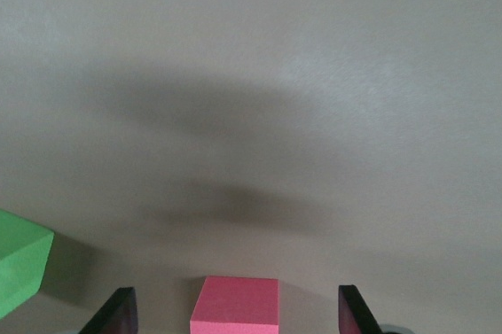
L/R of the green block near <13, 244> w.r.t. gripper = Left
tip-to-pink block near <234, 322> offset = 0.6 centimetres to the left / 5.2 centimetres down / 6.0 centimetres forward
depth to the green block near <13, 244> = 25.2 centimetres
